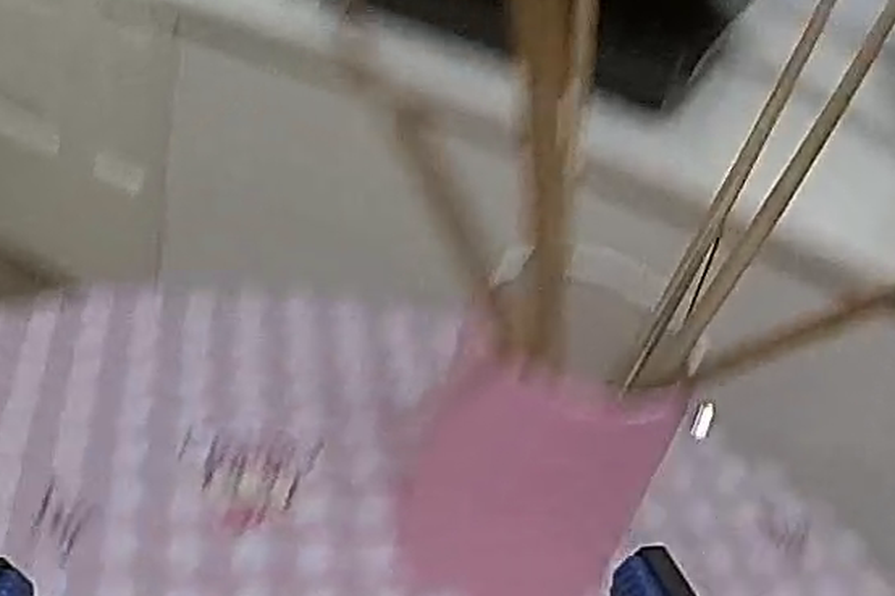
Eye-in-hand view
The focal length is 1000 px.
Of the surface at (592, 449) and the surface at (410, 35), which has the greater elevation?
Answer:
The surface at (592, 449).
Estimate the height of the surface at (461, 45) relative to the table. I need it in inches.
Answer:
About 2.8 inches.
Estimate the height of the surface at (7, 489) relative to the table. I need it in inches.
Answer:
About 0.0 inches.
